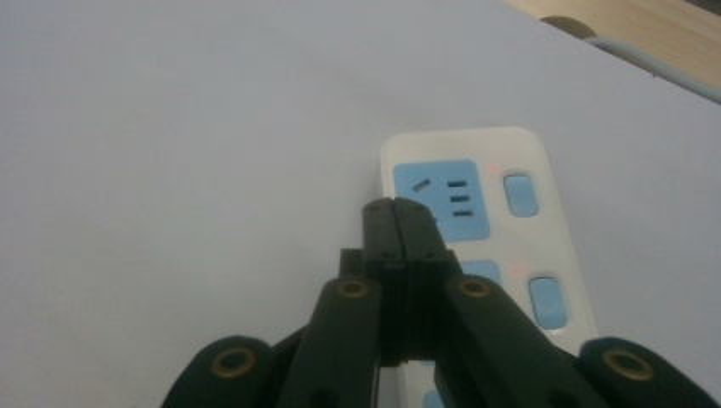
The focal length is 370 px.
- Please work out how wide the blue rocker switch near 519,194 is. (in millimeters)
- 11 mm
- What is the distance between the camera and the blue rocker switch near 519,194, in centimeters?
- 14.8 cm
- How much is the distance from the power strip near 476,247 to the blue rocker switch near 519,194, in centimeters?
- 2.9 cm
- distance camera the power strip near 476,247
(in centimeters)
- 14.0 cm
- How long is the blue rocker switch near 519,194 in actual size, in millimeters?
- 18 mm
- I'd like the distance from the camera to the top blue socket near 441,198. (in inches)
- 5.8 in
